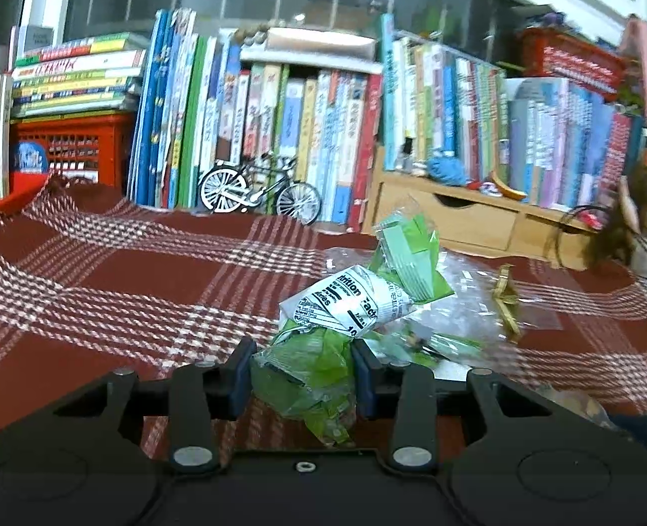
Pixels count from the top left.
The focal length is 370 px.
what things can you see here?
there's a crumpled wrapper, some clear plastic, a checked cloth, rows of books, a small model bicycle, red baskets, wooden drawers and a black gripper.
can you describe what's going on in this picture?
a black gripper is at a crumpled green and white wrapper above a checked cloth, with shelves of books and a little model bicycle behind it.
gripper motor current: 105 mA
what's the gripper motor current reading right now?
the gripper motor current is 105 mA.
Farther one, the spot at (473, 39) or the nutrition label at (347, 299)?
Measured from the camera, the farther of the spot at (473, 39) and the nutrition label at (347, 299) is the spot at (473, 39).
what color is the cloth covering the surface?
reddish brown with white checks
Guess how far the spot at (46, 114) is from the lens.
Along the camera's viewing axis, the spot at (46, 114) is 42.1 cm out.
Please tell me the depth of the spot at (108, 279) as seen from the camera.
As far as I can tell, the spot at (108, 279) is 29.7 cm from the camera.
